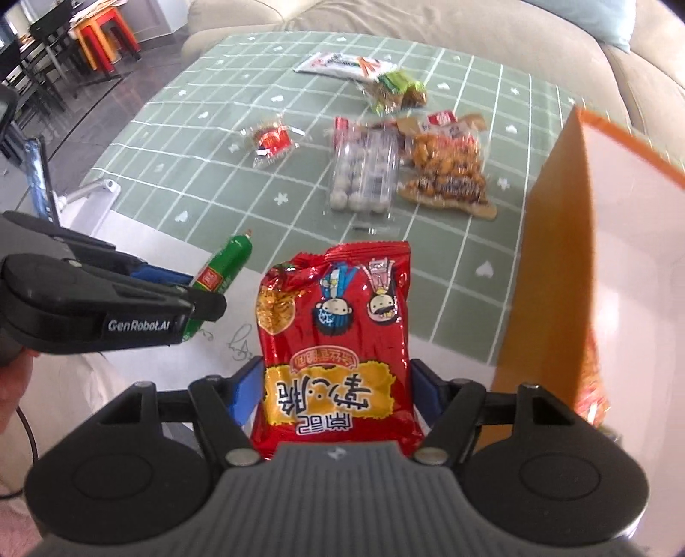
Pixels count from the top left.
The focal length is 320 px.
camera-to-spot at pixel (311, 362) distance (inches) = 5.2
depth margin the spot at pixel (83, 149) over the spot at pixel (474, 285) (inches) = 36.5
the spot at pixel (270, 440) depth from viewpoint (inches) = 4.7
